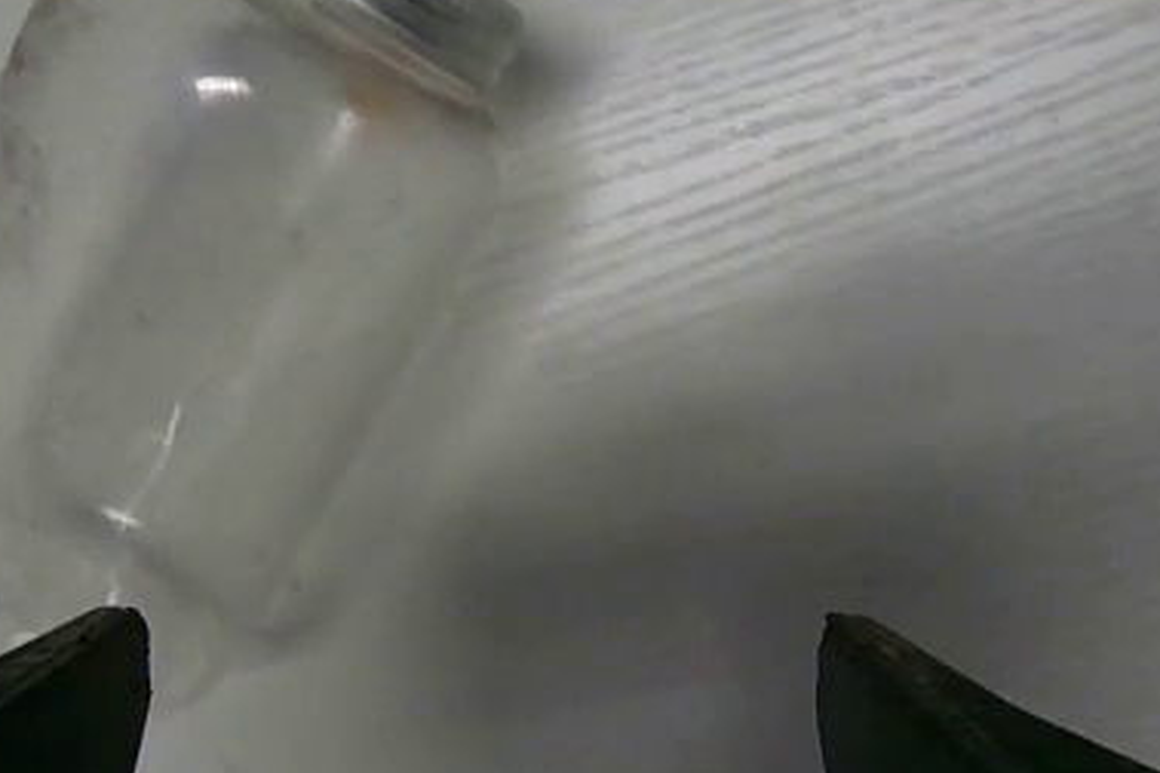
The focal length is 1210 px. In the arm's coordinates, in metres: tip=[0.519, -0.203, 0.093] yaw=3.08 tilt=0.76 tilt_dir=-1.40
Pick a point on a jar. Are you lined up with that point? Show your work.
Jar: pixel (219, 200)
Where the gripper would land if it went straight down: (582, 535)
Offset right in the image: about -0.070 m
Offset up in the image: about 0.062 m
Image right, in the arm's axes = (cos(yaw), sin(yaw)) = (cos(3.08), sin(3.08)) = (-0.998, 0.062)
Image up, in the arm's axes = (-sin(yaw), cos(yaw)) = (-0.062, -0.998)
Move = offset right * image right + offset up * image up = -0.070 * (-0.998, 0.062) + 0.062 * (-0.062, -0.998) = (0.066, -0.066) m
Goal = tip + move = (0.519, -0.203) + (0.066, -0.066) = (0.585, -0.269) m
Distance to move = sqrt(0.066^2 + (-0.066)^2) = 0.093 m
Lined up (within 0.02 m)? 0.093 >= 0.02, so no
